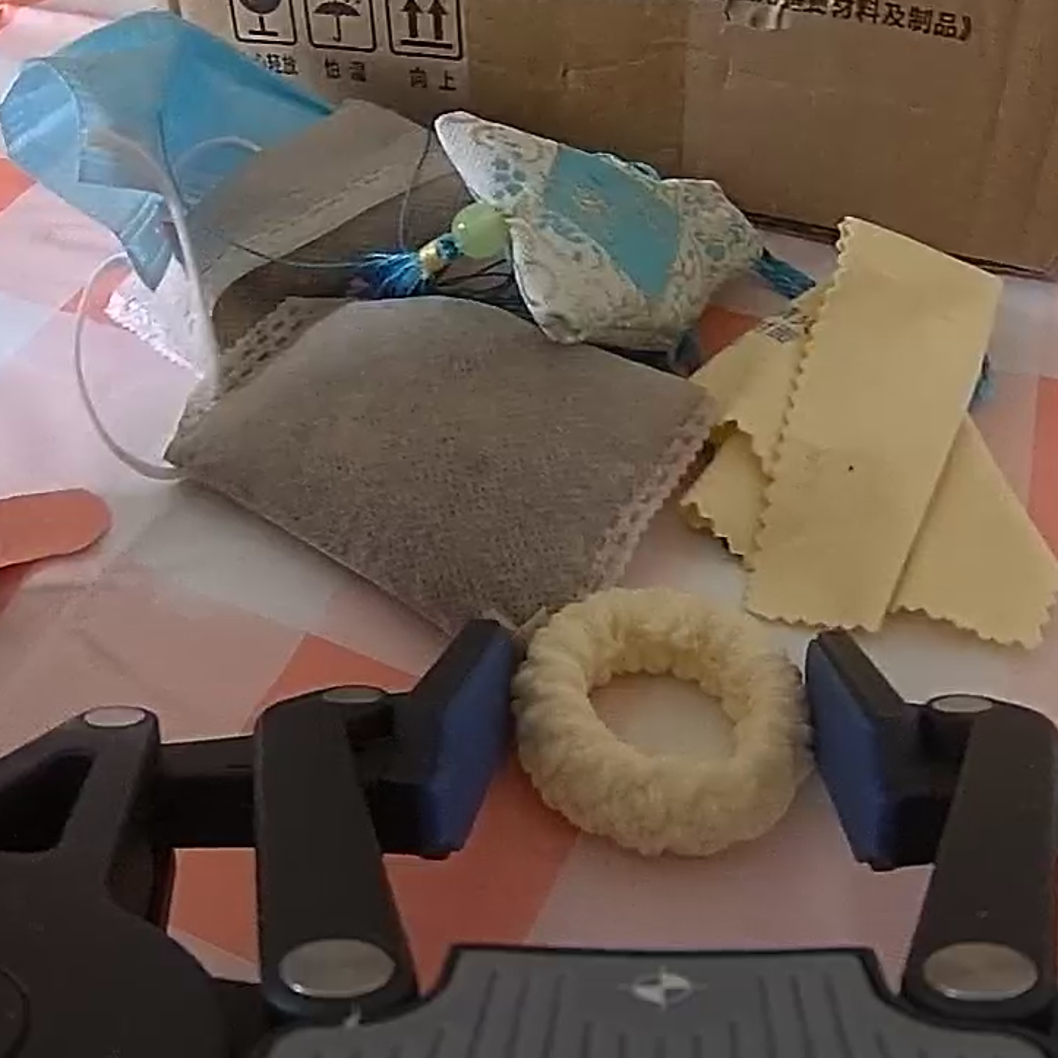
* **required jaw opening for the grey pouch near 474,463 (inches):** 2.1
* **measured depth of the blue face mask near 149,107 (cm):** 20.3
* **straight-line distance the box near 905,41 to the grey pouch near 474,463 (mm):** 130
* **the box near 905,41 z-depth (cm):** 22.5
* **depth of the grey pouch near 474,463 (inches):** 7.1
